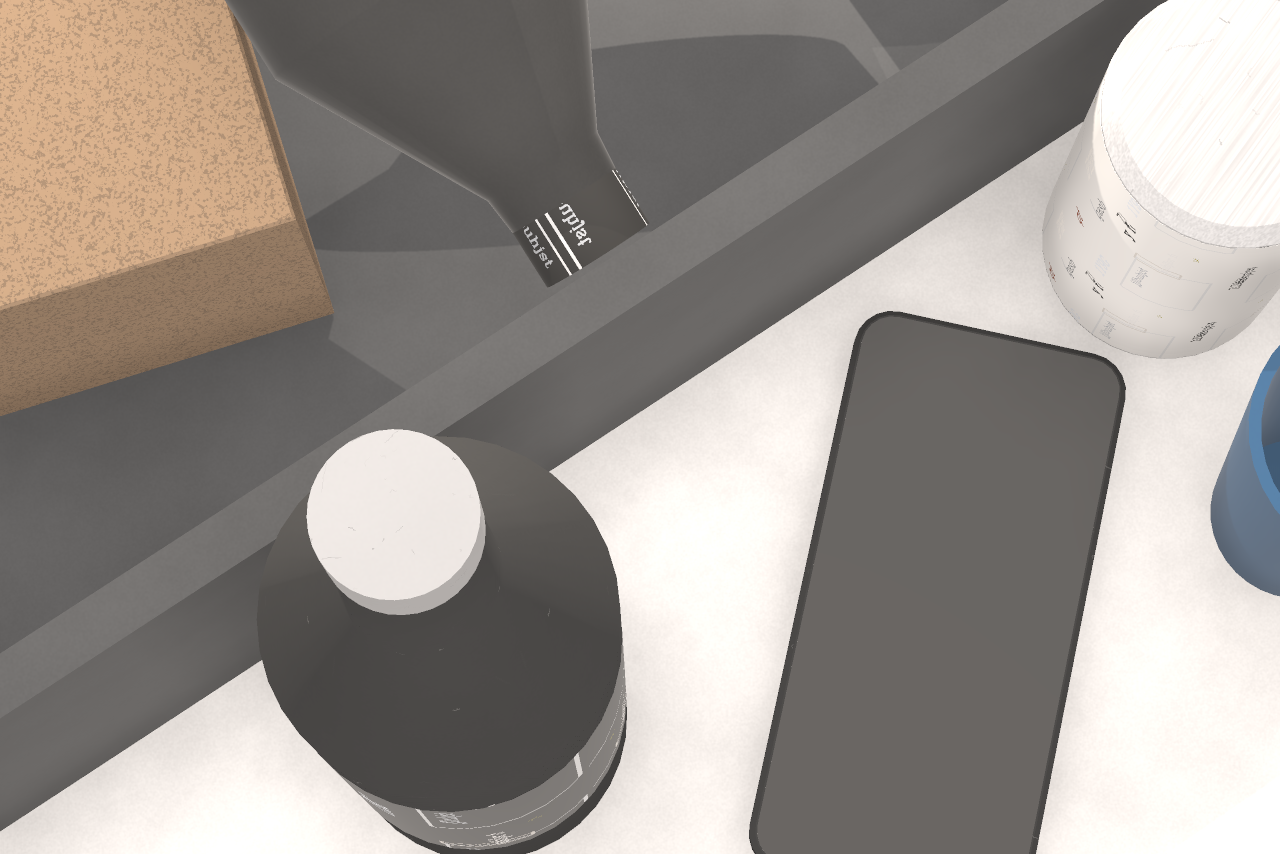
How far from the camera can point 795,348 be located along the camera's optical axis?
2.778 ft

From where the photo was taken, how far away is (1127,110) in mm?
733

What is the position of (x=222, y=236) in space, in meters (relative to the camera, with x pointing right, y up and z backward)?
(-0.102, 0.047, -0.752)

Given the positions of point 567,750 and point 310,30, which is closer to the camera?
point 567,750

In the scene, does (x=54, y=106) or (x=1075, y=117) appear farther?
(x=1075, y=117)

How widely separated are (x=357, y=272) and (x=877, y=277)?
14.3 centimetres

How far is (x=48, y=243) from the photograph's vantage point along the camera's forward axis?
29.61 inches

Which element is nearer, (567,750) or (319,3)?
(567,750)

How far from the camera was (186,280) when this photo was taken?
0.774 meters

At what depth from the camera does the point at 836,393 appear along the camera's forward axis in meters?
0.844

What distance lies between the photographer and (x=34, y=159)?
75.7 centimetres

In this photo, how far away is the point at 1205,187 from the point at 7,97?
0.959ft

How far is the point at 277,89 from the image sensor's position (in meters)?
0.860

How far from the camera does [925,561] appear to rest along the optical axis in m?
0.826

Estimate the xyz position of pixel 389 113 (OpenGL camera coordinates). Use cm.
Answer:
(-6.0, 7.5, -73.6)

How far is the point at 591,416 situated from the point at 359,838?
0.128 metres

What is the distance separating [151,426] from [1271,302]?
309 mm
